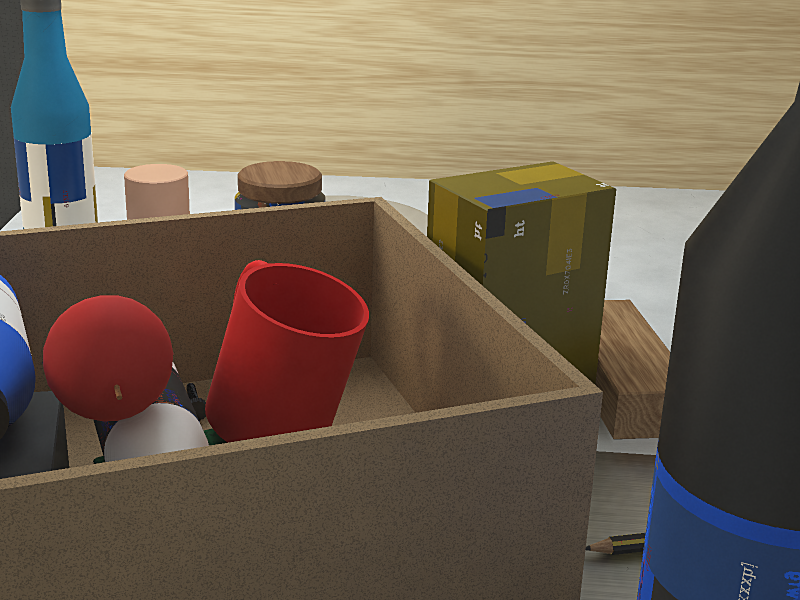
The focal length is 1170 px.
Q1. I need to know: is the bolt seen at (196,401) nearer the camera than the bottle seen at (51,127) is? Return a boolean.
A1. true

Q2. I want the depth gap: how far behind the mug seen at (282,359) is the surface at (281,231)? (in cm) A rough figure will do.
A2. 16

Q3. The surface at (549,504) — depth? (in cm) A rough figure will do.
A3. 56

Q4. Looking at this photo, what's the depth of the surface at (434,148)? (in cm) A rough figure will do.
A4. 123

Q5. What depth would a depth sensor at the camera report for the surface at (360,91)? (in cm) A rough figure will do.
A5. 121

